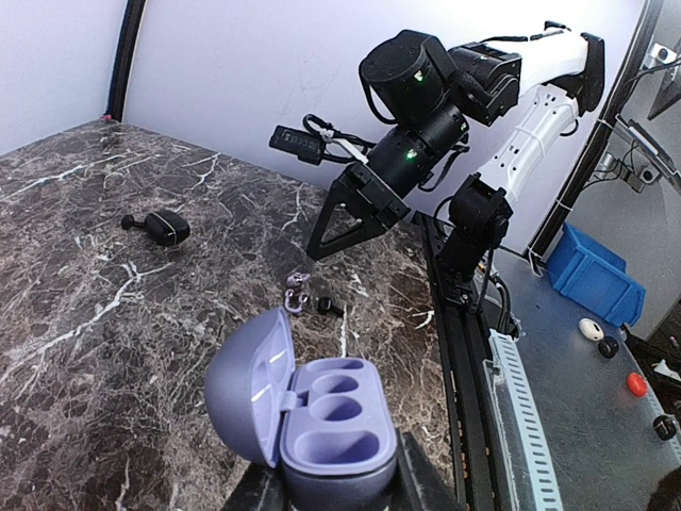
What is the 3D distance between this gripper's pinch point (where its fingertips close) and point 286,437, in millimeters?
25

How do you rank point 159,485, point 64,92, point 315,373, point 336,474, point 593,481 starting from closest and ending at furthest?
point 336,474
point 315,373
point 159,485
point 593,481
point 64,92

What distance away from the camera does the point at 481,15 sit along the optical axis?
21.04 inches

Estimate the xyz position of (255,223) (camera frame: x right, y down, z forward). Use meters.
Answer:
(-0.103, -0.046, 0.492)

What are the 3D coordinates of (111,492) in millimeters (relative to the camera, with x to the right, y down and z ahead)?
(-136, 145, 165)

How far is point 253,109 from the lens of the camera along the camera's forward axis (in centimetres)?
68.9

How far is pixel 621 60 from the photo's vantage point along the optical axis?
506 millimetres

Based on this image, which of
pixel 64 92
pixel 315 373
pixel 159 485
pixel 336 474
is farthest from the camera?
pixel 64 92

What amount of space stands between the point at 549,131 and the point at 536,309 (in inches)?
11.88

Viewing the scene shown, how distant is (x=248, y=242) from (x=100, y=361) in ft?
0.797

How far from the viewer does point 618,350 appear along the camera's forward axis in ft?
1.788

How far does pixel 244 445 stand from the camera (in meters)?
0.068

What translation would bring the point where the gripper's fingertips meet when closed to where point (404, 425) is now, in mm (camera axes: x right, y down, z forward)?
(61, 92, 199)

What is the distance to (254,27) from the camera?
0.607 meters

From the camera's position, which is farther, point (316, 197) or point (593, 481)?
point (316, 197)

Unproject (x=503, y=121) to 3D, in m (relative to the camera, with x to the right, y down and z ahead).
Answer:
(0.337, -0.264, 0.628)

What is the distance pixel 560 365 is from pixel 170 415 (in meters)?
0.494

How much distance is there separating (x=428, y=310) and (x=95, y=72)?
0.778m

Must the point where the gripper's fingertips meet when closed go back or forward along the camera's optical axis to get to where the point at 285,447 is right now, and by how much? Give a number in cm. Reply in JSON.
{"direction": "back", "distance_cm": 2.0}

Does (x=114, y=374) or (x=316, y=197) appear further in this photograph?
(x=316, y=197)

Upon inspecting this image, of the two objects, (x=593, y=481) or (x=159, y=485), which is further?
(x=593, y=481)

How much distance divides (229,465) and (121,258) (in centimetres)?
24.2

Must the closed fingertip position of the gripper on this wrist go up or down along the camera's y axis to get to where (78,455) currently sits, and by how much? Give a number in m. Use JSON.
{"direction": "down", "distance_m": 0.074}

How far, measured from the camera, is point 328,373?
10.5 cm

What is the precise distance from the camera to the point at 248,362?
7.7 centimetres

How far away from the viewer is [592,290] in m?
0.627

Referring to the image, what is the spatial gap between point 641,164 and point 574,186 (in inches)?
10.08
